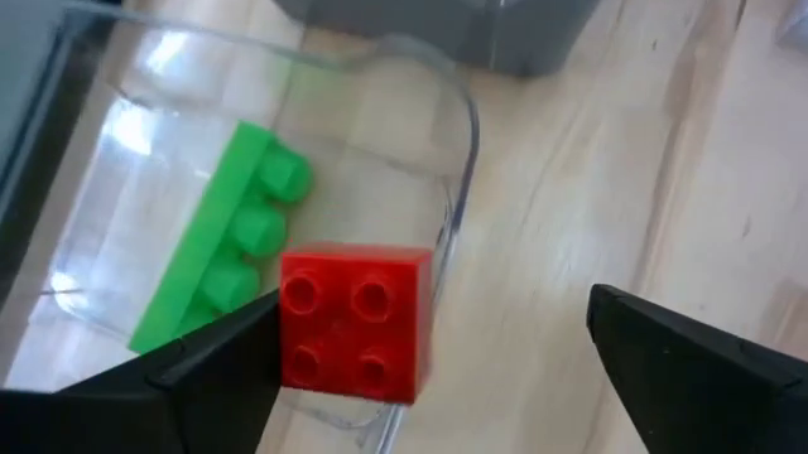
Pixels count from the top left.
Given the gripper's current pointing direction, how far ahead of the fingertips is the green brick at (225, 233), in inches? Leave out the unit.
3
What's the horizontal offset of the green brick at (225, 233) from the tool tip in this view, in inches? Leave out the unit. Use signs: + is right.
-4
What's the camera depth reading for the red brick at (355, 323), in inches? Leave out the unit.
3
